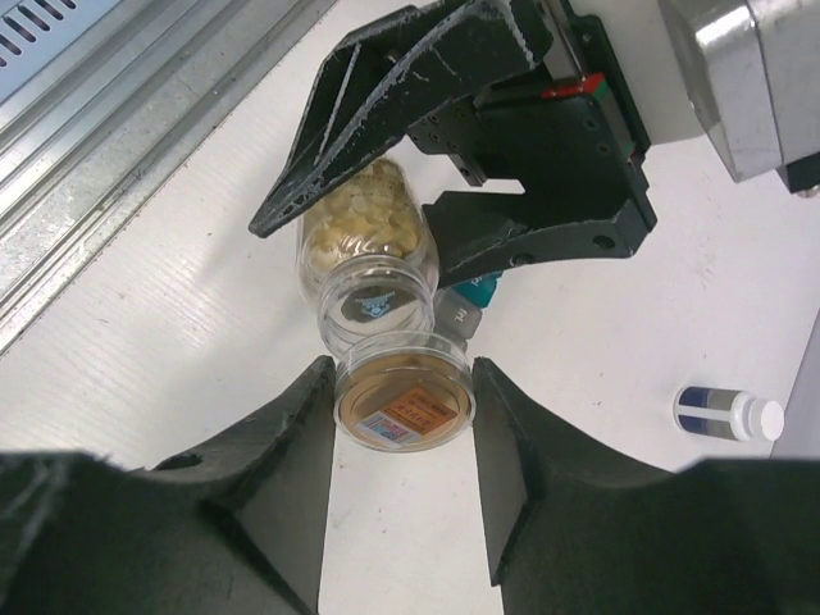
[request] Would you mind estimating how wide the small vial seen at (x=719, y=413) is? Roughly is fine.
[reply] roughly 47 millimetres
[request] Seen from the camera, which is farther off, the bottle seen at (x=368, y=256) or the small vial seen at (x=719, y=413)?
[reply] the small vial
